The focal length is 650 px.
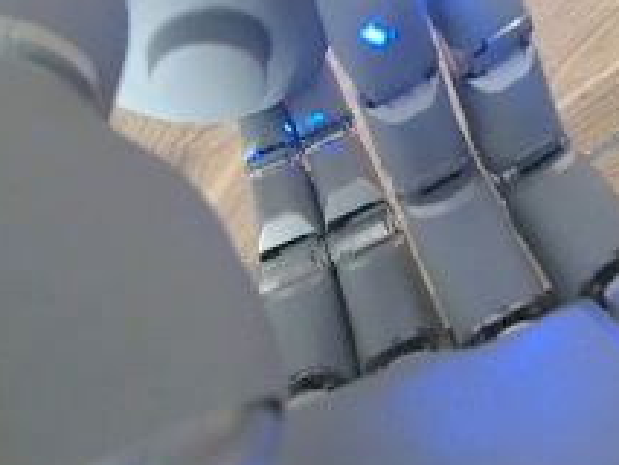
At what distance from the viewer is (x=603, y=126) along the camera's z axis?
1.439 ft

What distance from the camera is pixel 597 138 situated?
0.45 metres

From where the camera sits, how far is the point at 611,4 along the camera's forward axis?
1.059 feet

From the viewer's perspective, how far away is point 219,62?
0.447ft
